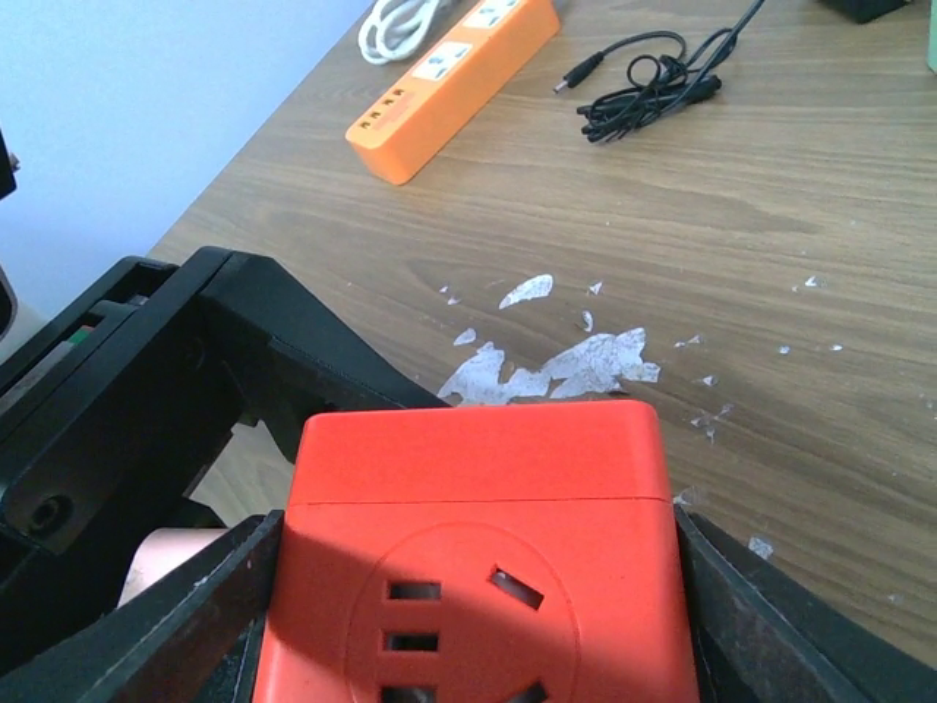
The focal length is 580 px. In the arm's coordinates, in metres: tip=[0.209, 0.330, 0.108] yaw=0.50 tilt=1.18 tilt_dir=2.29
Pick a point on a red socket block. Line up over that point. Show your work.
Red socket block: pixel (479, 555)
Spot straight below the gripper: (473, 550)
Offset right in the image: about 0.008 m
Offset up in the image: about -0.006 m
Image right, in the arm's axes = (cos(yaw), sin(yaw)) = (cos(0.50), sin(0.50)) = (0.878, 0.479)
Image up, in the arm's axes = (-sin(yaw), cos(yaw)) = (-0.479, 0.878)
Move = offset right * image right + offset up * image up = 0.008 * (0.878, 0.479) + (-0.006) * (-0.479, 0.878) = (0.010, -0.001) m
New position = tip + move = (0.209, 0.330) + (0.010, -0.001) = (0.219, 0.329) m
Distance to move = sqrt(0.010^2 + (-0.001)^2) = 0.010 m
Lined up to begin with (within 0.02 m)? 0.010 < 0.02, so yes
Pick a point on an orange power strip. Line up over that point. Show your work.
Orange power strip: pixel (460, 73)
Spot straight below the gripper: (473, 550)
Offset right in the image: about -0.040 m
Offset up in the image: about 0.321 m
Image right, in the arm's axes = (cos(yaw), sin(yaw)) = (cos(0.50), sin(0.50)) = (0.878, 0.479)
Image up, in the arm's axes = (-sin(yaw), cos(yaw)) = (-0.479, 0.878)
Move = offset right * image right + offset up * image up = -0.040 * (0.878, 0.479) + 0.321 * (-0.479, 0.878) = (-0.189, 0.263) m
New position = tip + move = (0.209, 0.330) + (-0.189, 0.263) = (0.020, 0.593) m
Distance to move = sqrt((-0.189)^2 + 0.263^2) = 0.324 m
Lined up to begin with (within 0.02 m)? 0.324 >= 0.02, so no
